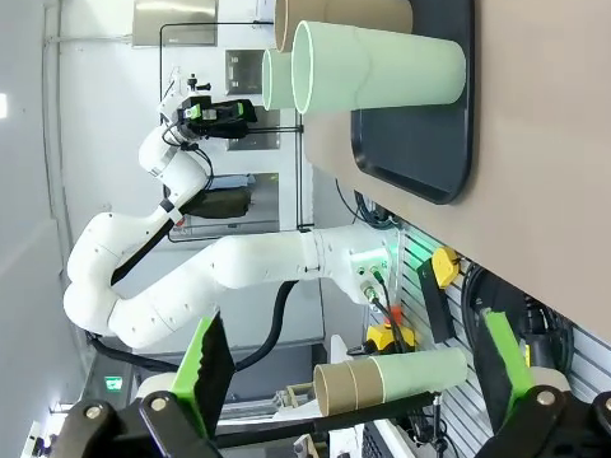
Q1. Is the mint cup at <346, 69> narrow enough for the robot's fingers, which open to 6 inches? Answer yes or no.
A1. yes

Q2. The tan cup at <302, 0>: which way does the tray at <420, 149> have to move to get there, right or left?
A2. left

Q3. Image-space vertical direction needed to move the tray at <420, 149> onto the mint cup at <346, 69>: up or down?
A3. up

